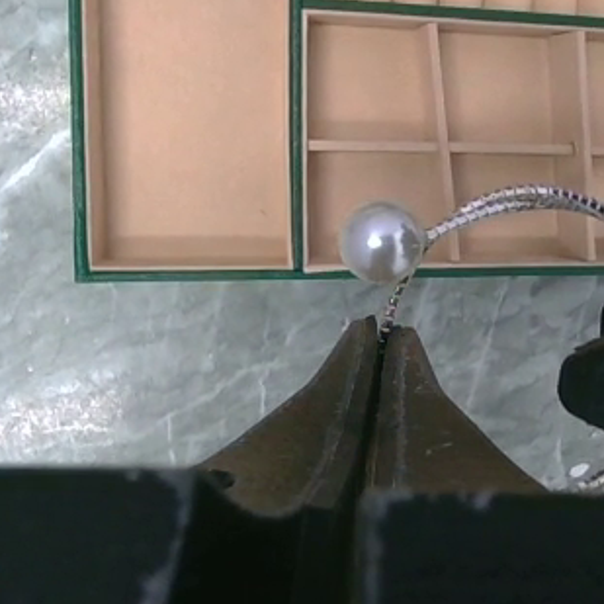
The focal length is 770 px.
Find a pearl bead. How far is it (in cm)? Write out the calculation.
Pixel: (384, 235)
Edge pixels: (352, 214), (412, 273)
Apparent size = sqrt((412 - 352)^2 + (273 - 214)^2) = 84 px
True size: about 1.5 cm
Distance from the camera = focal length * true size / apparent size = 770 * 1.5 / 84 = 13.8 cm
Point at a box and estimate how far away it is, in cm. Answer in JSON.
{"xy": [292, 59], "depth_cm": 23.8}
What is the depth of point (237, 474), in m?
0.076
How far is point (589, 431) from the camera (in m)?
0.306
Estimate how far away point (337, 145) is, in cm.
24.8
